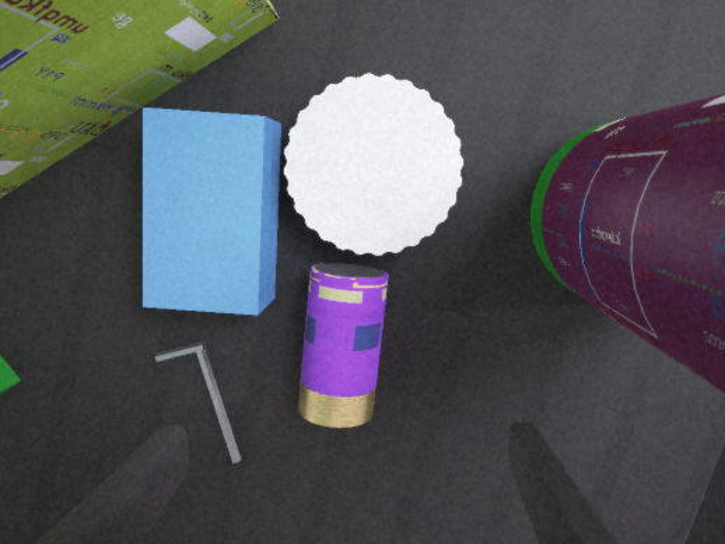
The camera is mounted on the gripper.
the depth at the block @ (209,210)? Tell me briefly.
Roughly 168 mm.
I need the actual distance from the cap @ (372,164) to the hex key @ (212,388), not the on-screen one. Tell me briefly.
They're about 101 mm apart.
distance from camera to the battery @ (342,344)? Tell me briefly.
That's 171 mm.
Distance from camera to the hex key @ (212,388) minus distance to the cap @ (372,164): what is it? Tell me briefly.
Roughly 32 mm.
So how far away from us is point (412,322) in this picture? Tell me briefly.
It's about 195 mm away.
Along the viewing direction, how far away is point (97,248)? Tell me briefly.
Close to 197 mm.
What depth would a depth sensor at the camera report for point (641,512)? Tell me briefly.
Maybe 202 mm.
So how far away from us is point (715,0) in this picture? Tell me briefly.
Looks like 168 mm.
